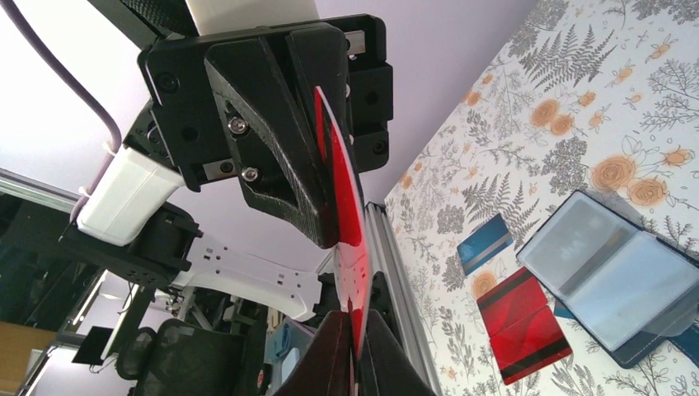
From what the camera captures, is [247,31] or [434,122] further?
[434,122]

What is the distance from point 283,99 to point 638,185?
1.264 ft

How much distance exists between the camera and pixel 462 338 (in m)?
0.458

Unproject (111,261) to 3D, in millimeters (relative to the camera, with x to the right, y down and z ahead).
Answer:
(-267, 67, 390)

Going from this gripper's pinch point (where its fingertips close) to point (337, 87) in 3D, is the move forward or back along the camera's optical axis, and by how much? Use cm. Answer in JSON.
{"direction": "forward", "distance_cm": 1.8}

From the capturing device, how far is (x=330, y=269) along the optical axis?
87.9cm

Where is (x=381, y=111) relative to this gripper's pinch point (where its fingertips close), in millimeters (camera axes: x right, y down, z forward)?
(13, -77, 75)

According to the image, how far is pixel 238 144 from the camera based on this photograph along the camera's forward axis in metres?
0.134

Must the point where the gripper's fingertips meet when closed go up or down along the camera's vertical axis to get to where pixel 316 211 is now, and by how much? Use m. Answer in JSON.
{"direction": "up", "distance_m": 0.031}

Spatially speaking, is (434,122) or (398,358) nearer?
(398,358)

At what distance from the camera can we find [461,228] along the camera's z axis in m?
0.540

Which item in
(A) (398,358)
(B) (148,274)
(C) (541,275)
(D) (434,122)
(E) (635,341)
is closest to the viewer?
(A) (398,358)

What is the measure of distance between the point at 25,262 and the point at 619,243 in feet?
16.350

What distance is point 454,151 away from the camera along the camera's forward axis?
0.634 meters

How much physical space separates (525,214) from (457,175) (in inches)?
6.69

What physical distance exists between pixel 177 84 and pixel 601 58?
1.650 ft

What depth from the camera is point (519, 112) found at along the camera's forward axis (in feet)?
1.724

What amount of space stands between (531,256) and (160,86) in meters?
0.382

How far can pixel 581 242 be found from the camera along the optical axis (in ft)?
1.145

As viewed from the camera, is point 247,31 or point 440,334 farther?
point 440,334

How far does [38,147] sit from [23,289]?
4.082 meters

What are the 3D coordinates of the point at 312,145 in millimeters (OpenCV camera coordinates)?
(-11, -15, 98)

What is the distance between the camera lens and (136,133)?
0.854 feet

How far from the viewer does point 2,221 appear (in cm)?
84.5

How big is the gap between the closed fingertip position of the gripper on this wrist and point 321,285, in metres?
0.449

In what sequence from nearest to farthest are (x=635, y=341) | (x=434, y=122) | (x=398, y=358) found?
(x=398, y=358) → (x=635, y=341) → (x=434, y=122)

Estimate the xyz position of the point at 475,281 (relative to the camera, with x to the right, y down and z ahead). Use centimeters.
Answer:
(16.8, 10.9, 47.7)
